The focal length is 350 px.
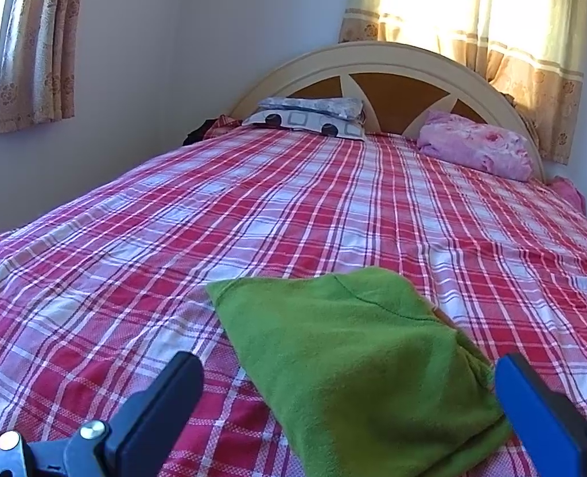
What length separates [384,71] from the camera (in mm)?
1737

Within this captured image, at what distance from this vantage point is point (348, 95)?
184.2 centimetres

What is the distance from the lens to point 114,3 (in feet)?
4.31

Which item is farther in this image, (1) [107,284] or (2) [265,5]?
(2) [265,5]

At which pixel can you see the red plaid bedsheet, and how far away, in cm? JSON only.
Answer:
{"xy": [70, 299], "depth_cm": 37.3}

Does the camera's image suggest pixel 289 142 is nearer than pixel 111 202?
No

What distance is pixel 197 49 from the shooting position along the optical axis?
1956mm

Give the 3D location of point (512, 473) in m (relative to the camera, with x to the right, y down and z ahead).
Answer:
(0.176, 0.200, 0.201)

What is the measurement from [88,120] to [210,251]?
139.0 centimetres

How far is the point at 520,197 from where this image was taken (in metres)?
1.08

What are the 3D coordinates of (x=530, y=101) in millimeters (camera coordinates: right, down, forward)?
(1371, -845, 1617)

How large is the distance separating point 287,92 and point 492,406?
6.421 ft

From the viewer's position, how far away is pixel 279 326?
30.1 centimetres

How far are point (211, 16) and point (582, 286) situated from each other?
7.543 feet

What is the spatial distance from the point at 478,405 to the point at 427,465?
0.07 meters

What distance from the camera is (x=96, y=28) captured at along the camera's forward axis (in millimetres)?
1274

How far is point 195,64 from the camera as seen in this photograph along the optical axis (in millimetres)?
1997

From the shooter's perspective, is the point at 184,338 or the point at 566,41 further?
the point at 566,41
